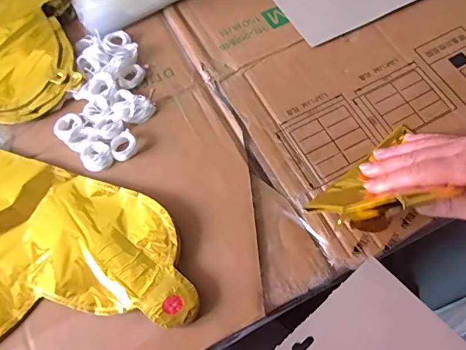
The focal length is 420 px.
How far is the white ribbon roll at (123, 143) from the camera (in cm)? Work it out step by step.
Edge pixels: (112, 156), (135, 137)
Real size ~ 2.8 cm
Size in the image = sqrt((135 - 112)**2 + (156 - 137)**2) = 30 px
Depth = focal length * real size / size in the image = 420 * 2.8 / 30 = 39.2 cm
